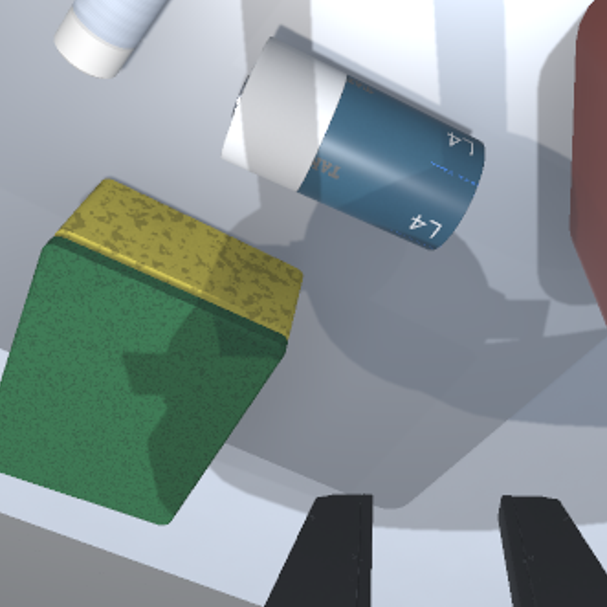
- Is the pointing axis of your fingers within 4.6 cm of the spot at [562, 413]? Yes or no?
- no
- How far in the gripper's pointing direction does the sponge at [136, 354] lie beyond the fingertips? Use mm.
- 64 mm
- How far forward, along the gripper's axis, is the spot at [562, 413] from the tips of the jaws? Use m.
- 0.102 m
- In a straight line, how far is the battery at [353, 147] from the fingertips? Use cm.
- 8.2 cm
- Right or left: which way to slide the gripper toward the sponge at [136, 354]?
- left
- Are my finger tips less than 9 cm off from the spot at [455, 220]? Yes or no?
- yes
